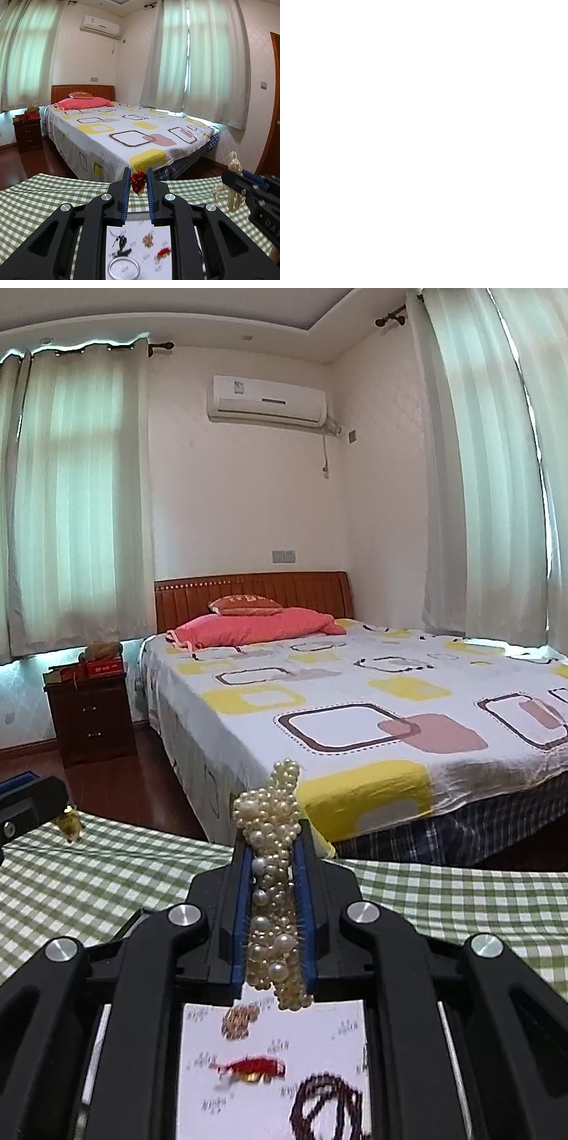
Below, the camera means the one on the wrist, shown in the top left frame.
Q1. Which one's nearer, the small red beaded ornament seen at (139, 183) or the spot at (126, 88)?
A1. The small red beaded ornament seen at (139, 183)

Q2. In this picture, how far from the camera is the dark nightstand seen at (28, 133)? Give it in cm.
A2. Roughly 142.1cm

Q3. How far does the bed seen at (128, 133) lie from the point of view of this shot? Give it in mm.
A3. Roughly 827mm

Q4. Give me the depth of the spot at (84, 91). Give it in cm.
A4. Roughly 226.6cm

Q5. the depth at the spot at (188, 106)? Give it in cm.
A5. Roughly 168.8cm

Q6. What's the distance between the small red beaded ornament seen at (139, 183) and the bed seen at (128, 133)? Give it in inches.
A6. Roughly 28.0in

